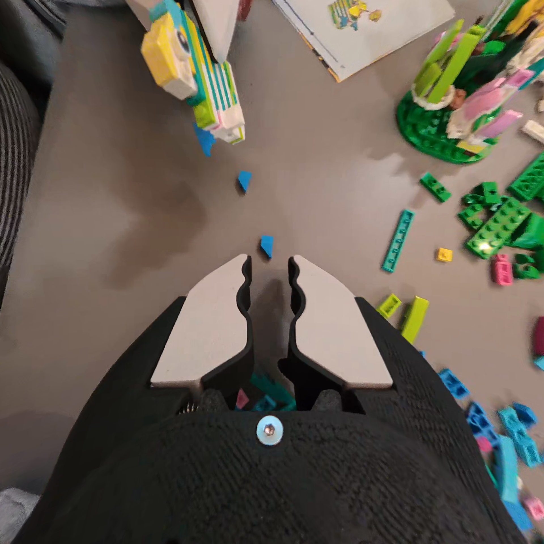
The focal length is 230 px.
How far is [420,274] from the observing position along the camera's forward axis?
0.528ft

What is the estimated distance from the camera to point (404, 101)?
17.8 cm

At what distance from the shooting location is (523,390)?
0.149 meters

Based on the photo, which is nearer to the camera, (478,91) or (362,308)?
(362,308)

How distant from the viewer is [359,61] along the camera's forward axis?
188 mm

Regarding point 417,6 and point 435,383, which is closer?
point 435,383

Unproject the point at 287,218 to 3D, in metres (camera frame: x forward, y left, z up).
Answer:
(0.166, -0.011, 0.039)

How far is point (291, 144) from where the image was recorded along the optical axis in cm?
17.5

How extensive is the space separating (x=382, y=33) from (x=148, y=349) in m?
0.288

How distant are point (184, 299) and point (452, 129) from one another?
206 millimetres

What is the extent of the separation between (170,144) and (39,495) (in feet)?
0.783

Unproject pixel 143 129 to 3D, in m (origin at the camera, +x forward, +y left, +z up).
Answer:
(0.174, 0.098, 0.109)

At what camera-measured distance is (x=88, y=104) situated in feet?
0.579

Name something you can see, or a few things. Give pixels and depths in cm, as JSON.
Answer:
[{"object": "instruction booklet", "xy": [362, 32], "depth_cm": 19.2}, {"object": "green plant build", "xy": [441, 129], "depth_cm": 17.1}, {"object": "teal strip", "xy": [399, 240], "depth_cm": 16.1}, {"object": "table", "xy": [309, 176], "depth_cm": 17.1}]

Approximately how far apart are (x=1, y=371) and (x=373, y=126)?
310mm

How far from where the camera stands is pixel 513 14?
156 mm

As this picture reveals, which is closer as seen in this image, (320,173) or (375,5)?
(320,173)

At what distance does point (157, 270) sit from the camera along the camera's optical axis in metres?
0.158
